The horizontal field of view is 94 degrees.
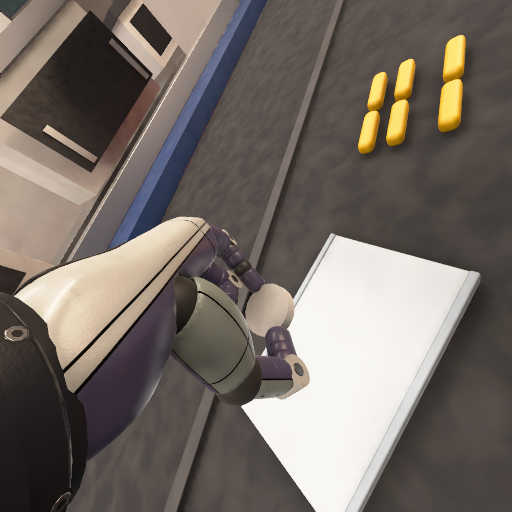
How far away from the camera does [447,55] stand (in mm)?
330

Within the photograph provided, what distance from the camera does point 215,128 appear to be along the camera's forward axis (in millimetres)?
877

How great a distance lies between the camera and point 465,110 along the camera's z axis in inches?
11.89

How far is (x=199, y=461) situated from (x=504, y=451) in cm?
33.7

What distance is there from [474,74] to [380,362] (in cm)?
39.6

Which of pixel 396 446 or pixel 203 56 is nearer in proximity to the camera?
pixel 396 446

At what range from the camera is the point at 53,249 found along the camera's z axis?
407.0 cm

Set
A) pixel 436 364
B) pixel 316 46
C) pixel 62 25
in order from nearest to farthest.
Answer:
pixel 436 364 → pixel 316 46 → pixel 62 25

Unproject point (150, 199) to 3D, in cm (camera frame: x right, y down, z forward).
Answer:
(-35.7, -19.1, 79.7)

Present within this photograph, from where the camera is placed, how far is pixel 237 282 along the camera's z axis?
0.167m

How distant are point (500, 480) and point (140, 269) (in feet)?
0.921

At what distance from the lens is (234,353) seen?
0.088 m

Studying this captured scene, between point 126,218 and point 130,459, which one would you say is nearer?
point 130,459

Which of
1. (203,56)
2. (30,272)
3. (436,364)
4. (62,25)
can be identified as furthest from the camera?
(62,25)

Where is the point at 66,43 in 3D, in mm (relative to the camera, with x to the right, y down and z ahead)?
(-1474, -1653, 1832)

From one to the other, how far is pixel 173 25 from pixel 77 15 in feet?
3.763

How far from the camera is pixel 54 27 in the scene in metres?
1.915

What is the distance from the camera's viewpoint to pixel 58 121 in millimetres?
1807

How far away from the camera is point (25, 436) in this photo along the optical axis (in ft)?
0.118

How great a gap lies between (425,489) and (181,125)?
111.3 centimetres

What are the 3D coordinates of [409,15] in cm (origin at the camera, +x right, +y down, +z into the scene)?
(29.4, -46.0, 45.1)

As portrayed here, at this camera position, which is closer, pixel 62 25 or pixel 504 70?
pixel 504 70

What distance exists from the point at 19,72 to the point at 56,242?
3.090m
